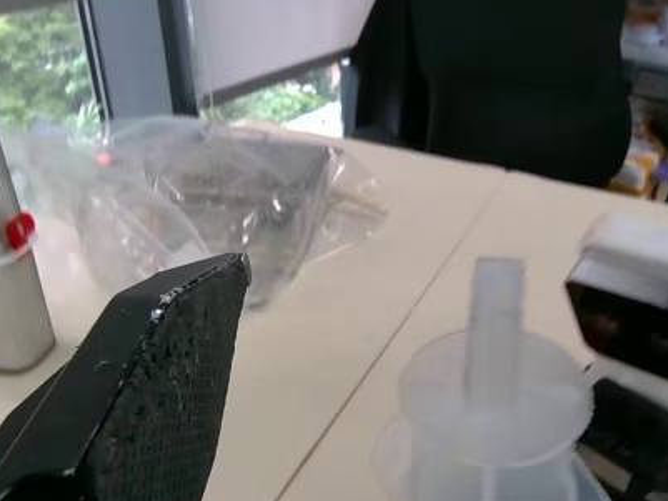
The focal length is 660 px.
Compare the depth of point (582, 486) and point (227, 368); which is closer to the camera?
point (227, 368)
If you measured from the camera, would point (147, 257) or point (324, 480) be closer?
point (324, 480)
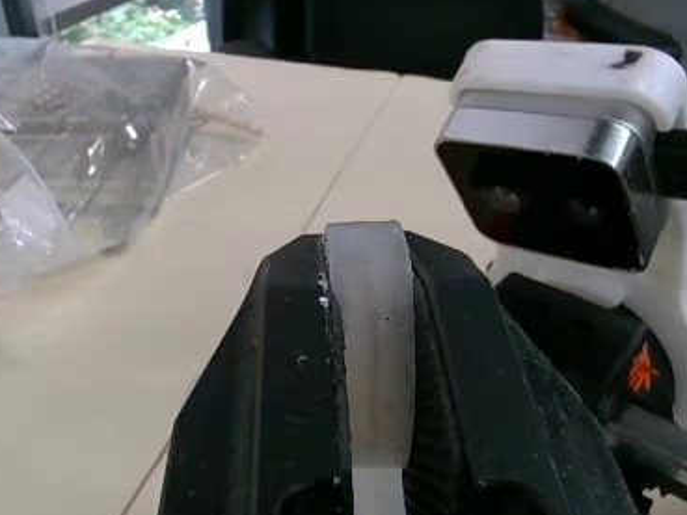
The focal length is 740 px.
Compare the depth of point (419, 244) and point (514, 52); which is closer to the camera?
point (419, 244)
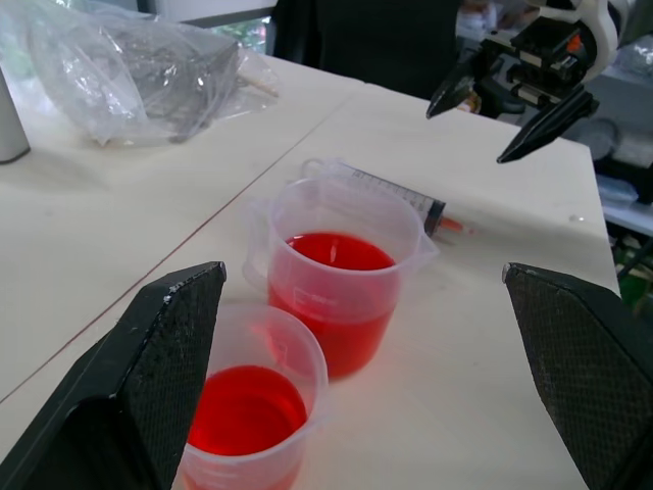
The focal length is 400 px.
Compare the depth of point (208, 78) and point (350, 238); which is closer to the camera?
point (350, 238)
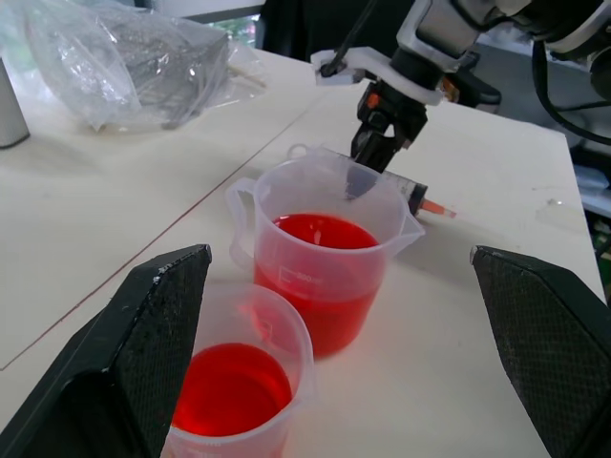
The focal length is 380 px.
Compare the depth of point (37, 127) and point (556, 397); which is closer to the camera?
point (556, 397)
